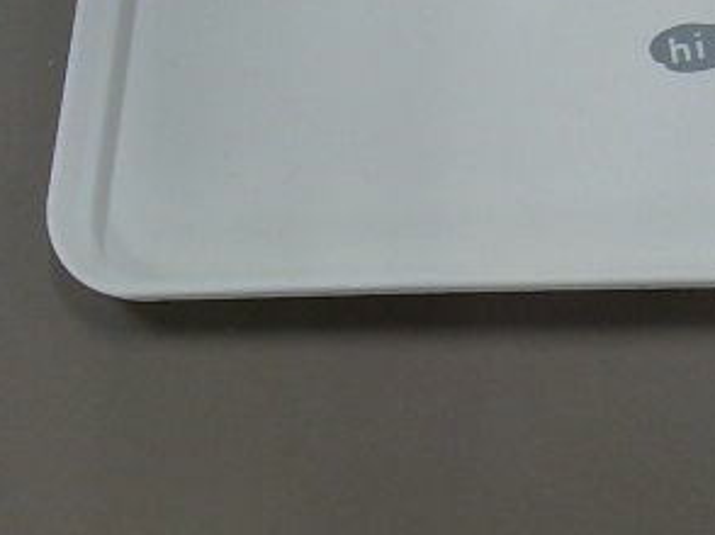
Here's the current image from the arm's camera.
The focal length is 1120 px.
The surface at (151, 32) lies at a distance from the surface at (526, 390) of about 178mm.
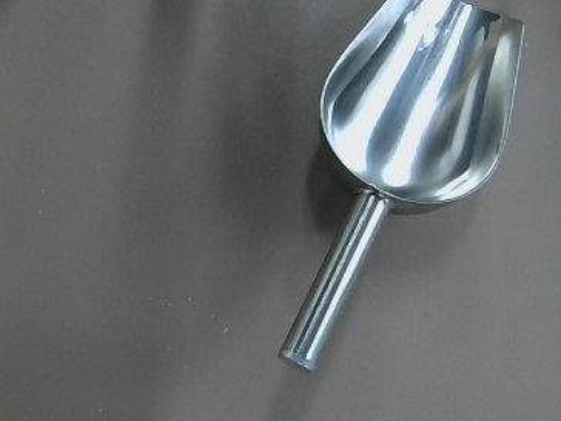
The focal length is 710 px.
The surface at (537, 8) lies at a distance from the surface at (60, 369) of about 339mm.
